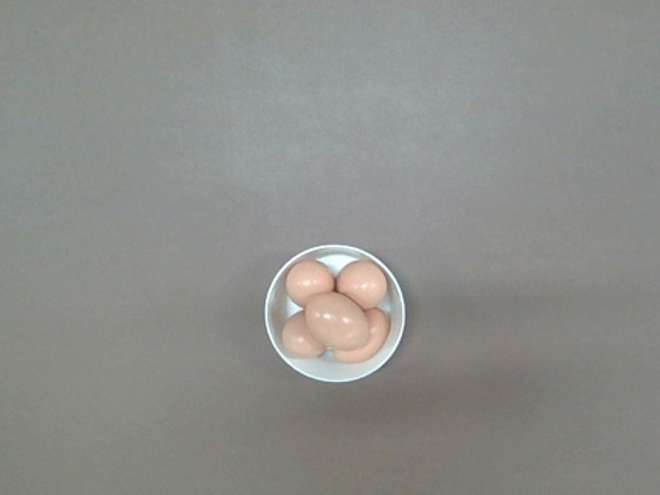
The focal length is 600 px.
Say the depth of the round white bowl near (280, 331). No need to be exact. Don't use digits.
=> fifty-three centimetres
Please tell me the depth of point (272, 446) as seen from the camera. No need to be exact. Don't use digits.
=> fifty-seven centimetres
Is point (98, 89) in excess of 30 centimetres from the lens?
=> yes
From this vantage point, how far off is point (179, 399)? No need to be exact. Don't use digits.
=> fifty-eight centimetres
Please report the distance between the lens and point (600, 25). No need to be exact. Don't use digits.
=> fifty-one centimetres
